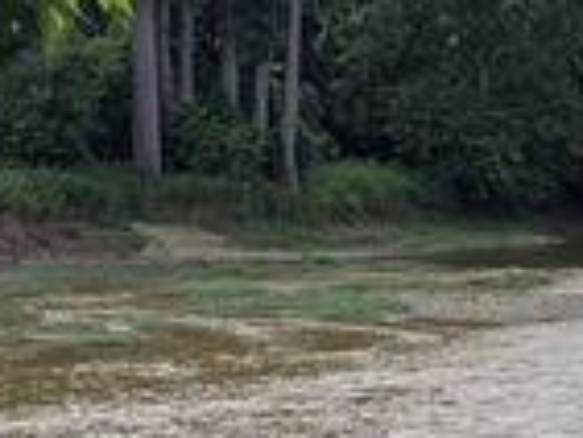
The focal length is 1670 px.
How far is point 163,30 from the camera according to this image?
132 ft

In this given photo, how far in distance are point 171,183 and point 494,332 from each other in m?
17.8

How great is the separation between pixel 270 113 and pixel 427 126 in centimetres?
446

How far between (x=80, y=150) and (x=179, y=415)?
79.1ft

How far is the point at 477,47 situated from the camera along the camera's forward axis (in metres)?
46.1

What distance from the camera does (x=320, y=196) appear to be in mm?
39535

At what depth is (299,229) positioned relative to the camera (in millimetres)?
37635

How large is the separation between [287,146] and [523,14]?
370 inches

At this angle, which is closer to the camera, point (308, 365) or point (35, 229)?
point (308, 365)

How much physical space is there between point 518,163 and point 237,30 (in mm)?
8882

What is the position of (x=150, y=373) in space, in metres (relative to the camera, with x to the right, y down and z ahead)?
(-1.23, 1.40, 15.48)

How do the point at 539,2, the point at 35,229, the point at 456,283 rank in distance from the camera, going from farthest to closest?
the point at 539,2
the point at 35,229
the point at 456,283

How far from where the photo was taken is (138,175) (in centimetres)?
3564

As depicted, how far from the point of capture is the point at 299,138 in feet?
137

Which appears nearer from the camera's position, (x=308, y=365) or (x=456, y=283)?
(x=308, y=365)

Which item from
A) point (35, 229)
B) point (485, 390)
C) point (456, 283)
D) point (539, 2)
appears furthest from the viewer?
point (539, 2)

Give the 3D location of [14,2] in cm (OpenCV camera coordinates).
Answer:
(-32, -26, 203)

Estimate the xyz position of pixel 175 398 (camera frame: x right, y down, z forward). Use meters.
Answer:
(-0.91, 1.45, 13.82)

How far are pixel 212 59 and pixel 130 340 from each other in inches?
1060

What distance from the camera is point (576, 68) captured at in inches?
1808

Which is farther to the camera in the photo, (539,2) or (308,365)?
(539,2)

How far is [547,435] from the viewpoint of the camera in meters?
11.6

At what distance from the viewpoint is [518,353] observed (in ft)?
55.3
